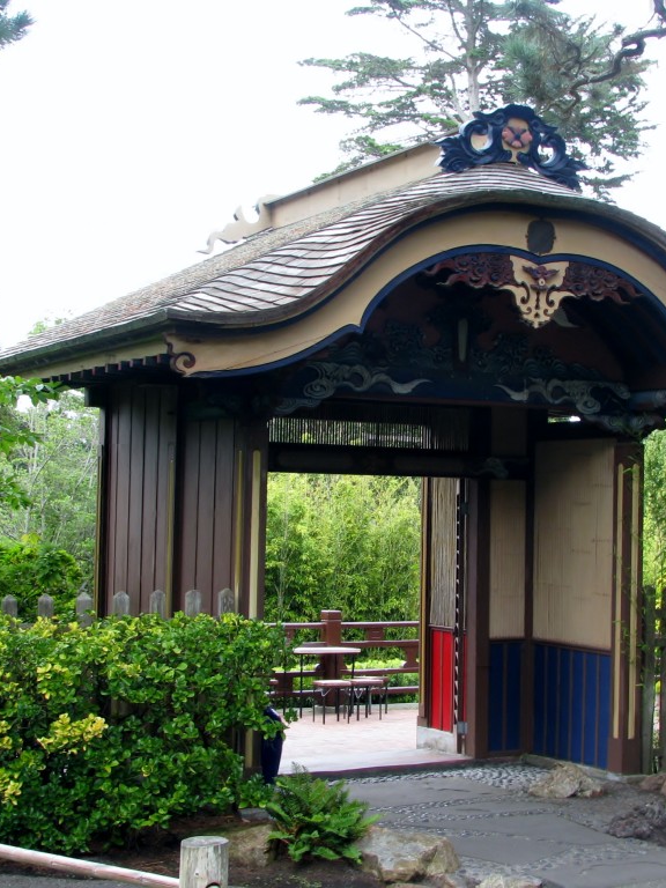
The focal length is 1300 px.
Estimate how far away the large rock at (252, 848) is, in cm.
675.8
